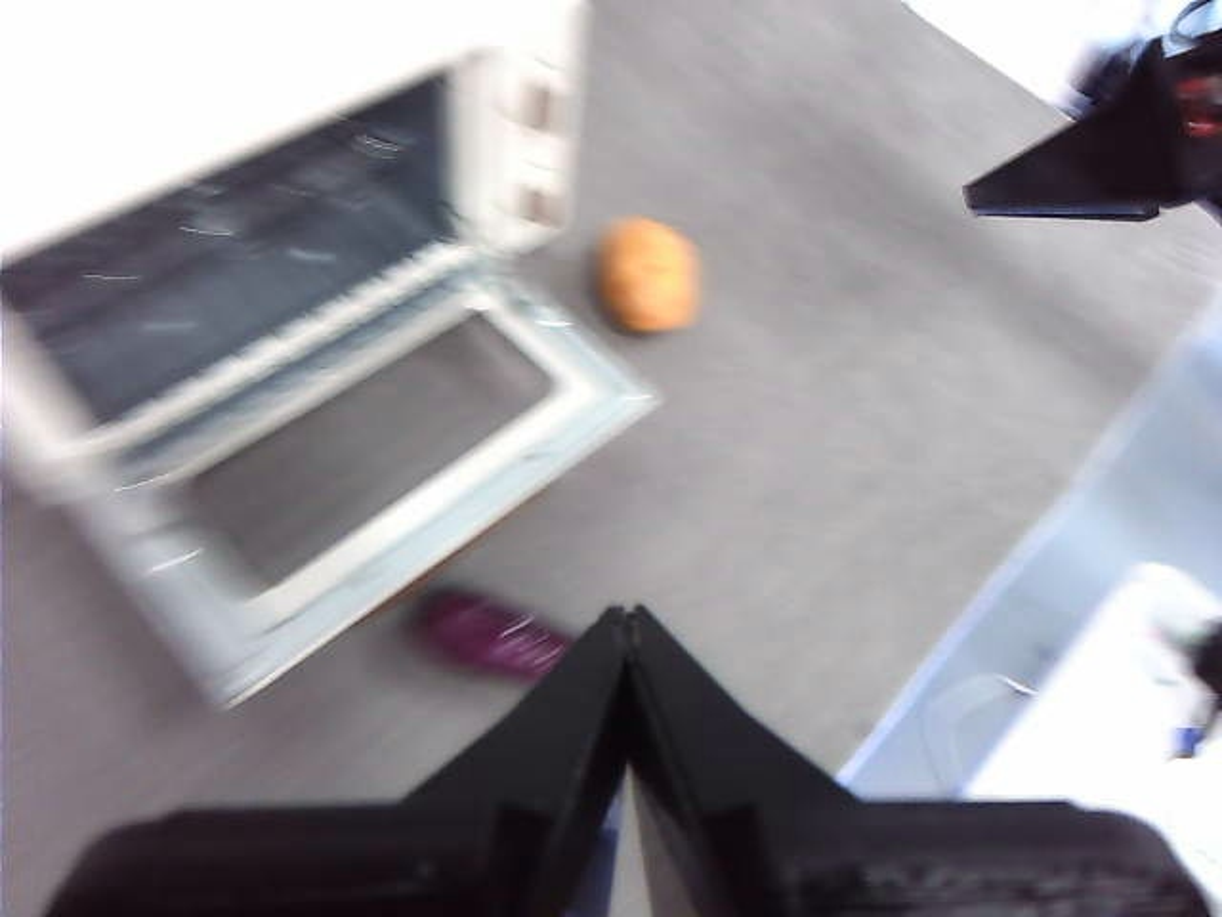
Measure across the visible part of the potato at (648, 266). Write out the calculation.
True size: about 8.1 cm
Opposite edges: (648, 218), (648, 333)
Apparent size = 333 - 218 = 115 px
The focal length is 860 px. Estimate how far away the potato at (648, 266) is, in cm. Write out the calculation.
Distance from the camera = focal length * true size / apparent size = 860 * 8.1 / 115 = 60.6 cm
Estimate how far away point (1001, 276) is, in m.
0.708
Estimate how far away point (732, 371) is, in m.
0.620
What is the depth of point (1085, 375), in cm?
67.0
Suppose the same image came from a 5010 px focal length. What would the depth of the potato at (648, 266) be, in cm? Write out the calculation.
Distance from the camera = focal length * true size / apparent size = 5010 * 8.1 / 115 = 352.9 cm
